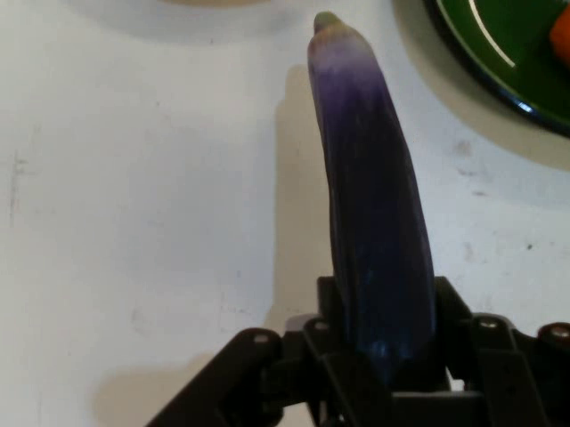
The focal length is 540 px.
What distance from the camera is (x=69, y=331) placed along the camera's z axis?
279mm

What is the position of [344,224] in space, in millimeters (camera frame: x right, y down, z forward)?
(17, 3, 154)

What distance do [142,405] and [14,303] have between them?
0.085m

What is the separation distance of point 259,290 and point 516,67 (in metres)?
0.179

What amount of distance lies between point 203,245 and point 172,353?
0.057m

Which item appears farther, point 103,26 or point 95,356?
point 103,26

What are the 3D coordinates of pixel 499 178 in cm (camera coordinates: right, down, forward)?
(11.3, -1.8, 28.6)

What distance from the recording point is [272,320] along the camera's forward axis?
0.278 m

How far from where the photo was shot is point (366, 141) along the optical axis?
6.27 inches

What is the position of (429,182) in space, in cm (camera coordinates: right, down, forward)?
(7.7, -1.6, 28.7)

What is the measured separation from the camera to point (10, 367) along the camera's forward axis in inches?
10.92

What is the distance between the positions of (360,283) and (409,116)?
0.169m

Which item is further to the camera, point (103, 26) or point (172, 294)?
point (103, 26)

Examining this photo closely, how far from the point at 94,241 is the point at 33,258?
33 millimetres

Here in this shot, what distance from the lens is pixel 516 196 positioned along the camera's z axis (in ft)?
0.933

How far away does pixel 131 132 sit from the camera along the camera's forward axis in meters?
0.296

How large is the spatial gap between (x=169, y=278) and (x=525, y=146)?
20.1cm

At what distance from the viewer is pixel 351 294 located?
14.8 cm

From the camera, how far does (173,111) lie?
0.298 meters

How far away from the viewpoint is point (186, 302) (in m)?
0.280
